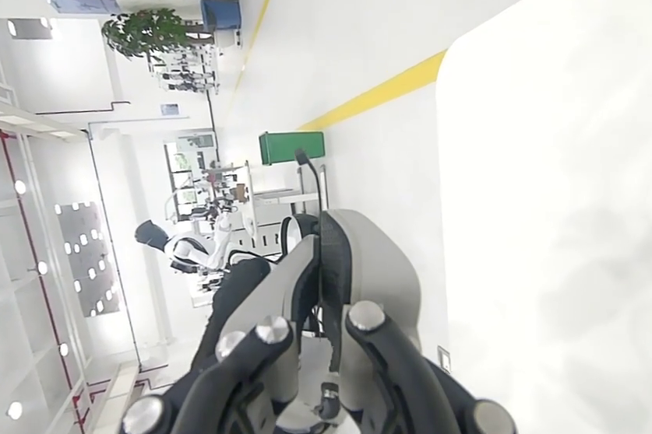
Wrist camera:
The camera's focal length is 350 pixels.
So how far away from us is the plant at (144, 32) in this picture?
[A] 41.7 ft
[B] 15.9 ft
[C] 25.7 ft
B
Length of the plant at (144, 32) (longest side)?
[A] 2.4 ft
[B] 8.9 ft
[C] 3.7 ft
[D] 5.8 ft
C
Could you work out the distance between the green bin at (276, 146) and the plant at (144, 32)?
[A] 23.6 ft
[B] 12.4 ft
B
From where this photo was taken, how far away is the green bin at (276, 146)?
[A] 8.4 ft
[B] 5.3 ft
A
